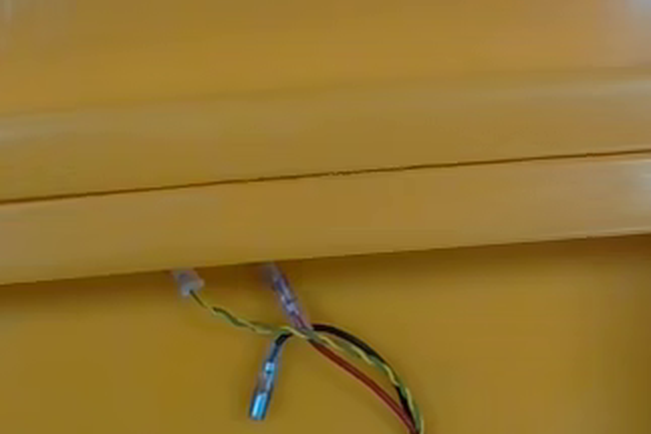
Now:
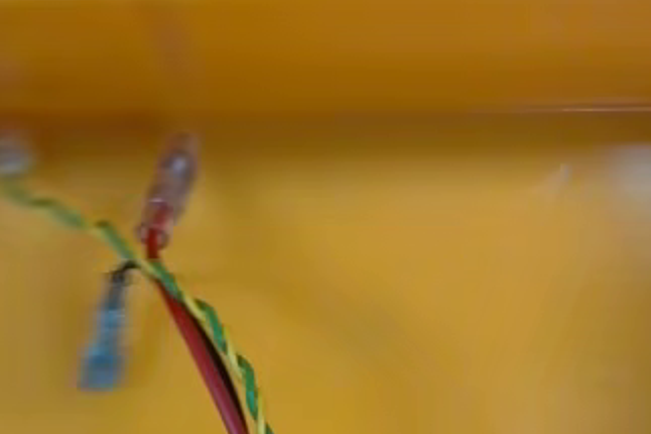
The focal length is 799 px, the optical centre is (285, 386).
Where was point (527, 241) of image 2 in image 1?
[548, 316]
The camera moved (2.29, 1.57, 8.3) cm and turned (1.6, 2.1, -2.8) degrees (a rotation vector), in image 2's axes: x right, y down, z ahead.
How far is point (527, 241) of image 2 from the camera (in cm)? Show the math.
Same point in image 1: (548, 316)
Lens distortion: small
Without the rotation = (548, 316) rotated by (-1.6, -2.1, 2.8) degrees = (518, 351)
Disparity in y = 351 - 241 = 110 px
Pixels from centre = 351 - 386 = -35 px
Depth = (focal length * move down - pixels from centre * move ahead) / disparity = (799 * 1.57 - (-35) * 8.3) / 110 = (1254.43 - (-290.5)) / 110 = 1544.93 / 110 = 14.0 cm
